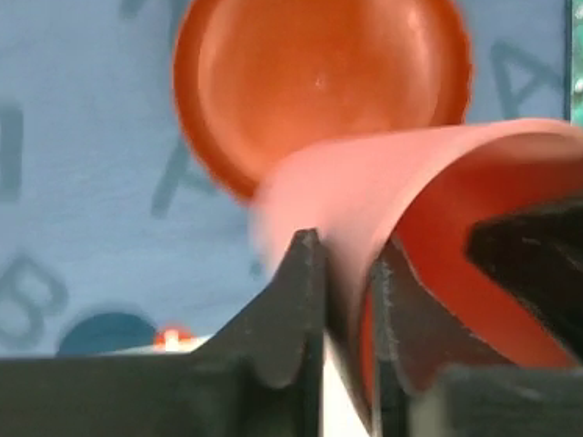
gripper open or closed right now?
It's closed, pinching the wall of a pink cup.

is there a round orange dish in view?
yes, there is

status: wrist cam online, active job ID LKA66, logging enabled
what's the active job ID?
LKA66

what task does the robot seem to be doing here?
It seems to be moving a pink cup over or near an orange dish.

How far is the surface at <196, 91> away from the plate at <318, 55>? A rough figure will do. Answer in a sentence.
The Euclidean distance from the surface at <196, 91> to the plate at <318, 55> measures 0.07 metres.

